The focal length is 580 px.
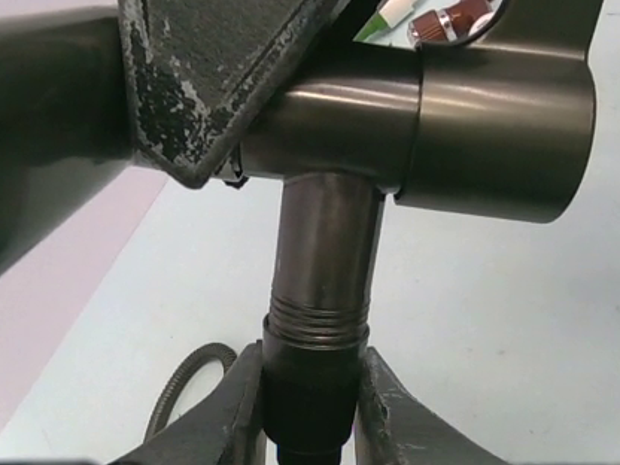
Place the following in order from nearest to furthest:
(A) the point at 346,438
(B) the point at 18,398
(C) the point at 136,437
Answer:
(A) the point at 346,438
(C) the point at 136,437
(B) the point at 18,398

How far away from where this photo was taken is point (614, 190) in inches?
13.37

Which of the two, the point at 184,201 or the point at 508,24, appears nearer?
the point at 508,24

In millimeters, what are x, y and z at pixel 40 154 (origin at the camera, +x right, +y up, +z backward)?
(-40, 11, -88)

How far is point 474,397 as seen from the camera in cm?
31.9

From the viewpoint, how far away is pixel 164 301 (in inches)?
24.04

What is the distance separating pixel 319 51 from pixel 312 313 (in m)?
0.048

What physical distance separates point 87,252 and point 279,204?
301 millimetres

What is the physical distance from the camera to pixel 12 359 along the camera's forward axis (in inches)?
27.22

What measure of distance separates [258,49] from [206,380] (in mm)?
429

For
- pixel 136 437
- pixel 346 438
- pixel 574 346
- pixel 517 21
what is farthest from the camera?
pixel 136 437

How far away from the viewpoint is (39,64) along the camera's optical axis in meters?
0.089

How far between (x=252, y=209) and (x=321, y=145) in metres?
0.501

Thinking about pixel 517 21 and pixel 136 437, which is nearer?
pixel 517 21

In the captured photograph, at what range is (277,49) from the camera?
0.095 meters

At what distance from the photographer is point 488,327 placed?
34.0 centimetres

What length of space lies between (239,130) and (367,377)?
5.2 centimetres

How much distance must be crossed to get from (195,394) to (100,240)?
0.333 meters

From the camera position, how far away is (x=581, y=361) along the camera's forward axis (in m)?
0.293

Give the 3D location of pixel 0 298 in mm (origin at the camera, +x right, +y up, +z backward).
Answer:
(-361, -78, -678)

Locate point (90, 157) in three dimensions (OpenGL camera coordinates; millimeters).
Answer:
(-36, 12, -98)

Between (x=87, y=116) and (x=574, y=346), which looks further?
(x=574, y=346)

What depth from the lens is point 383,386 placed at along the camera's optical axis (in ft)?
0.339
